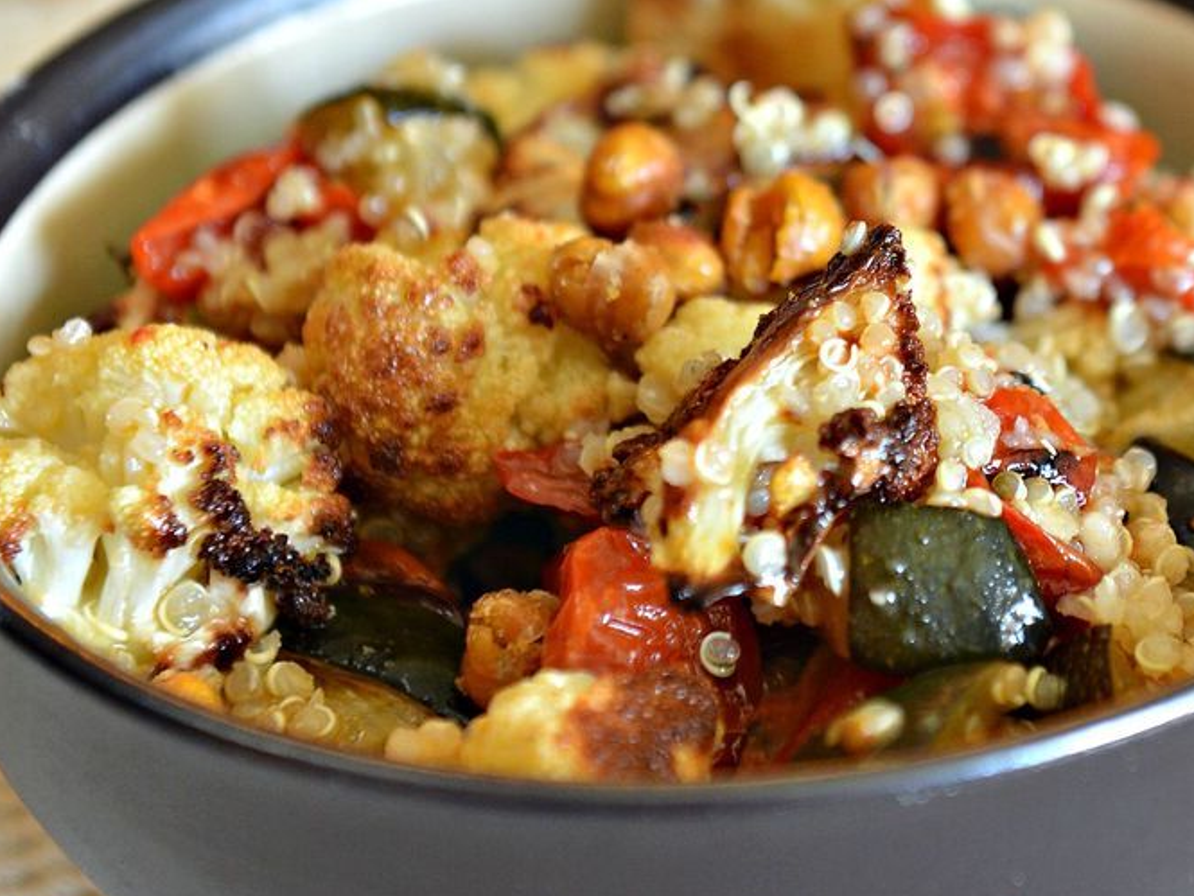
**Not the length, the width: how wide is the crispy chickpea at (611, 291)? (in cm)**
Roughly 0.8 centimetres.

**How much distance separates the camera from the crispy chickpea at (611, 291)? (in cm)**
Roughly 27.4 centimetres.

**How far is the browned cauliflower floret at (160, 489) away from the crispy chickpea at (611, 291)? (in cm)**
Roughly 4.0 centimetres.

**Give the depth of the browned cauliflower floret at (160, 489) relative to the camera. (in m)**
Roughly 0.266 metres.

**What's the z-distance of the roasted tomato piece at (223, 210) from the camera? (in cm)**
Roughly 29.9 centimetres.

